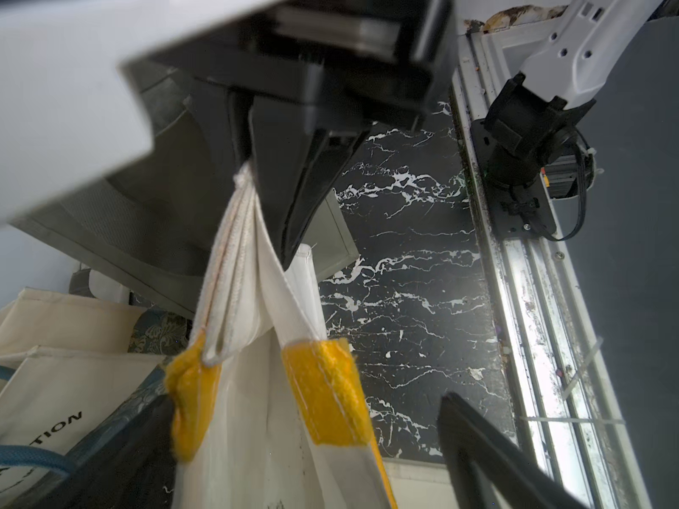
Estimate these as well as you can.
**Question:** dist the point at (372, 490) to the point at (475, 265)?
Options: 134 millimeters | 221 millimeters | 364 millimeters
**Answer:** 364 millimeters

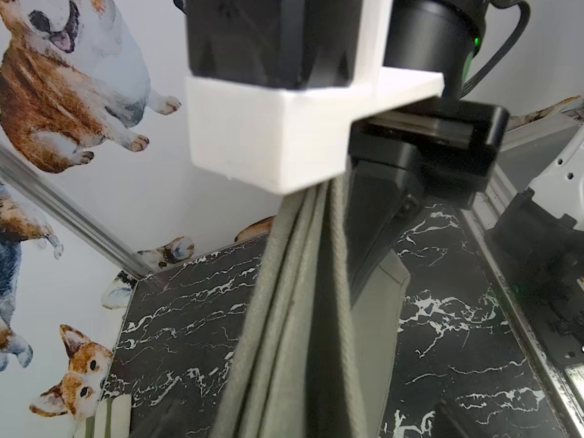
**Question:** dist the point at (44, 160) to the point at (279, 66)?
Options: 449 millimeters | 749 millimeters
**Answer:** 749 millimeters

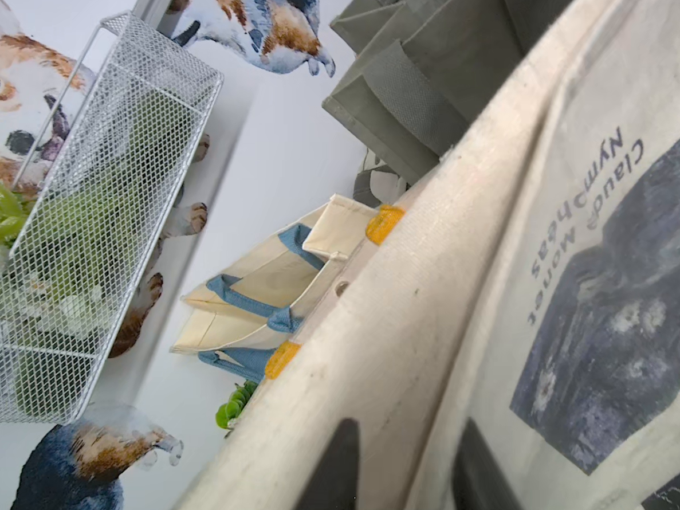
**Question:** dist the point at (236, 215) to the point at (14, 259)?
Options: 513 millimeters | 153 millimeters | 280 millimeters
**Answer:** 280 millimeters

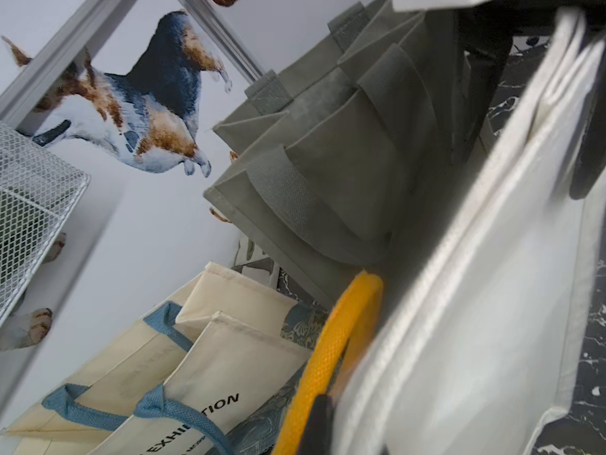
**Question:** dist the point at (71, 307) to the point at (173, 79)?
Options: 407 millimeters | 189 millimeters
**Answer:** 407 millimeters

